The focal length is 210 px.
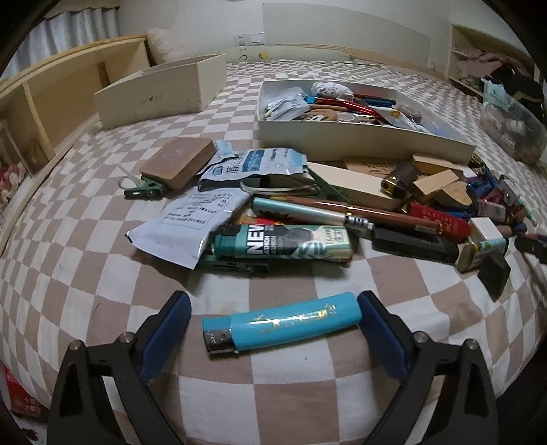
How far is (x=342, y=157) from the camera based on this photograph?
0.21 meters

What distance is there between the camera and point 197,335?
0.10 metres

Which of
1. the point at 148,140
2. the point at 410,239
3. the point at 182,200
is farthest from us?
the point at 148,140

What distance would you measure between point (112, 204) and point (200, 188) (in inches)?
4.14

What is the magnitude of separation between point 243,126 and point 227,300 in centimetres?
27.4

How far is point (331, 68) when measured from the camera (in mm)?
700

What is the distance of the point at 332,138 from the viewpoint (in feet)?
0.63

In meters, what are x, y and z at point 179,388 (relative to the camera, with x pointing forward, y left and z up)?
(0.082, 0.049, -0.082)

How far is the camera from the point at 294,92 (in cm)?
32.7

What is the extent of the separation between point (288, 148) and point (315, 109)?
125 mm

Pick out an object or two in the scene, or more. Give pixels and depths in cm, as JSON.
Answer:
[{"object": "empty cream box", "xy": [161, 91], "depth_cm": 32.8}, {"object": "white container", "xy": [341, 142], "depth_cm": 19.5}, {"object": "light blue lighter", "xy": [283, 321], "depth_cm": 9.5}]

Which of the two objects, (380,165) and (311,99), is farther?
(311,99)

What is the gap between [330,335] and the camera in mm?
100

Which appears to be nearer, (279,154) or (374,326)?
(374,326)

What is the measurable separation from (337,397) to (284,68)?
97.8cm

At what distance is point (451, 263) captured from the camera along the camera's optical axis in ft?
0.40

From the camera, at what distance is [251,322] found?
9.4 cm

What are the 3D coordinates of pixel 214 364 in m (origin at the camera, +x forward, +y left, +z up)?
(0.092, 0.030, -0.067)
